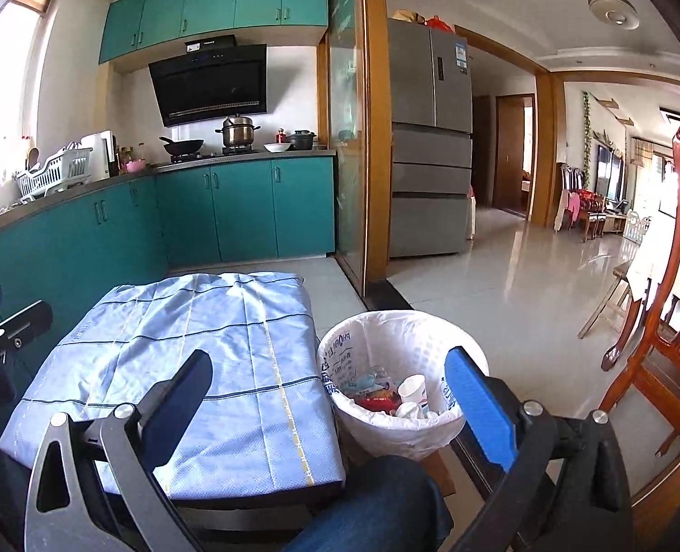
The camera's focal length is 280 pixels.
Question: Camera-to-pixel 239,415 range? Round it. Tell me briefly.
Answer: About 30 cm from the camera.

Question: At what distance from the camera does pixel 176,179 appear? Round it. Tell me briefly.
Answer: Approximately 157 cm.

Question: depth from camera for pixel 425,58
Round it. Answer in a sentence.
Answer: It's roughly 145 cm from the lens.

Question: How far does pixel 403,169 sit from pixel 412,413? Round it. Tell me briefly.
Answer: Best guess: 169 cm.

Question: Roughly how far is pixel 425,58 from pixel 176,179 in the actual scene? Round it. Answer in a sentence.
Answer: I'd say 192 cm.

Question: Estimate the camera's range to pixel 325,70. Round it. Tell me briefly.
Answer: 180 cm.

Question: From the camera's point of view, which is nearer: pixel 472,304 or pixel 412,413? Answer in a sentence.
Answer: Pixel 412,413 is nearer.

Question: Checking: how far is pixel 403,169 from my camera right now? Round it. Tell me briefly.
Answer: Roughly 177 cm from the viewpoint.

